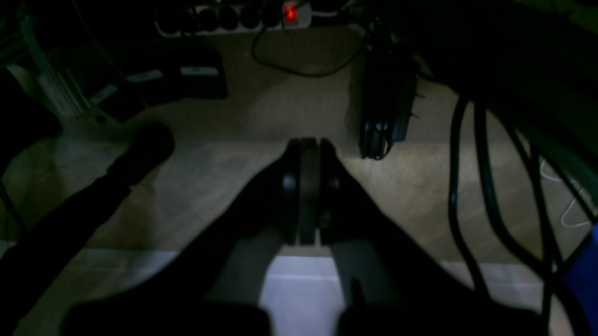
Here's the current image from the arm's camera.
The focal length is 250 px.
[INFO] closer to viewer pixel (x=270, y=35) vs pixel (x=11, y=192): pixel (x=270, y=35)
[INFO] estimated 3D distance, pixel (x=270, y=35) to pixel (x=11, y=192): 51 centimetres
